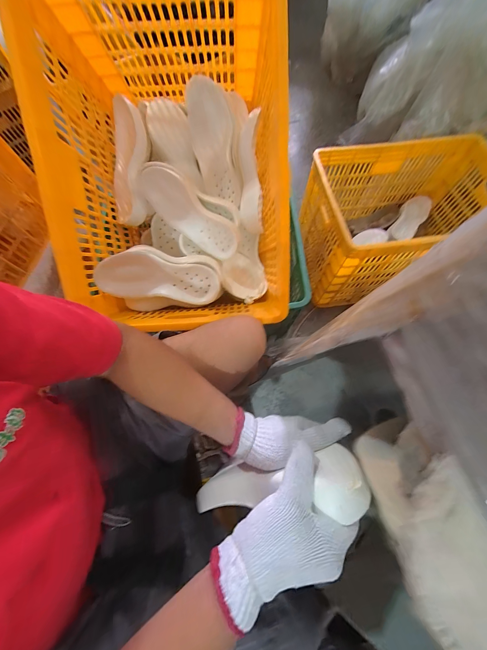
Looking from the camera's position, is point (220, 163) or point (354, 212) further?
point (354, 212)

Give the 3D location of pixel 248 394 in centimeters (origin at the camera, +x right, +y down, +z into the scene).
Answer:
(1.3, 17.6, 59.0)

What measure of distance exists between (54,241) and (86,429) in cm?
36.7

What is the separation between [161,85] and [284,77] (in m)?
0.528

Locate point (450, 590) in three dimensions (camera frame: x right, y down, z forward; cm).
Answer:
(10.4, 13.3, 11.7)

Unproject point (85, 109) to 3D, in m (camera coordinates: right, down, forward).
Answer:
(-0.374, -0.509, 0.550)

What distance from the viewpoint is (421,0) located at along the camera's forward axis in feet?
4.320

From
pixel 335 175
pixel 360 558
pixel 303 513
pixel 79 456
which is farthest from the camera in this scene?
pixel 335 175

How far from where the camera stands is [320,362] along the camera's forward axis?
0.607 meters

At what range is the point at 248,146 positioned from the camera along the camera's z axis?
0.626m

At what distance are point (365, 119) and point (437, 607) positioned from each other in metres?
1.847

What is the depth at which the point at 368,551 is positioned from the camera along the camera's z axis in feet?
1.577

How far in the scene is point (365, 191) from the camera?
110.4 centimetres

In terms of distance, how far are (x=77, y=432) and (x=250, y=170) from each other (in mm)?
711

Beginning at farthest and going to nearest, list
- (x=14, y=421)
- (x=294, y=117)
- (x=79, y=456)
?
(x=294, y=117) > (x=79, y=456) > (x=14, y=421)

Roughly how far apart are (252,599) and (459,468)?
0.687 feet

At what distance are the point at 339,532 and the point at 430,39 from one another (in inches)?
72.25

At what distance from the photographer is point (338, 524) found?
9.16 inches

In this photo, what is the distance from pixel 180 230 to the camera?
2.217 ft

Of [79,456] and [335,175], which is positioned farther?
[335,175]

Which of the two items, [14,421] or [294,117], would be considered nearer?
[14,421]

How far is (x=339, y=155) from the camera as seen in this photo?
3.072 ft

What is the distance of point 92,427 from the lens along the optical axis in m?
0.323
